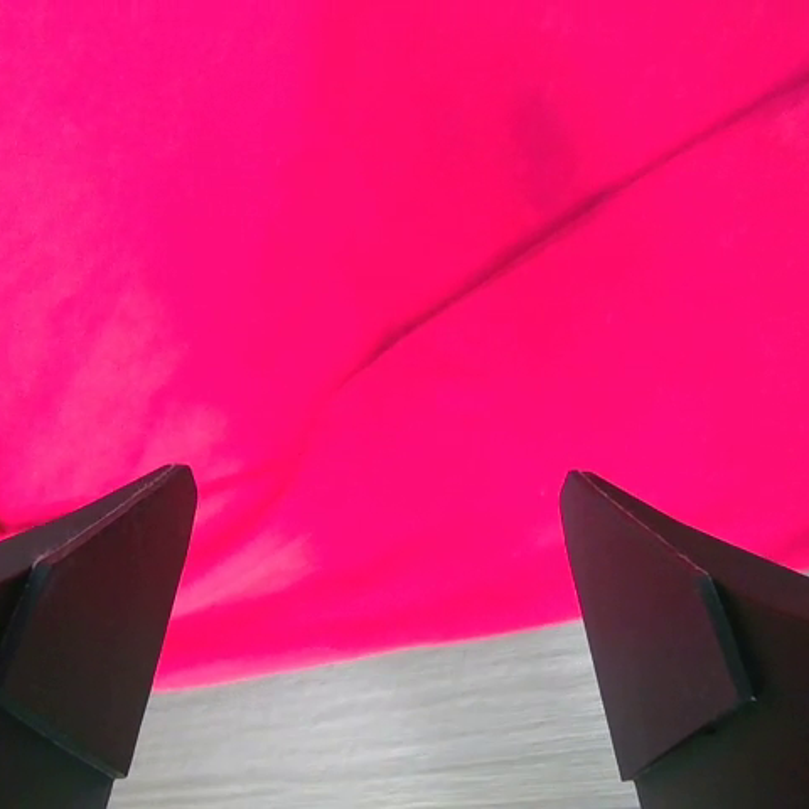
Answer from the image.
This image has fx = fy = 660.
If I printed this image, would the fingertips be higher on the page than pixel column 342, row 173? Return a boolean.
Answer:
false
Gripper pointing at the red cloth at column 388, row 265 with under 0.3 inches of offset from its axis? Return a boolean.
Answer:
false
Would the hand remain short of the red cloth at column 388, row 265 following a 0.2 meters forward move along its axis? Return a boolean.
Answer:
false
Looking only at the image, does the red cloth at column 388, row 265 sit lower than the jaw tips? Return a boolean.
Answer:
false
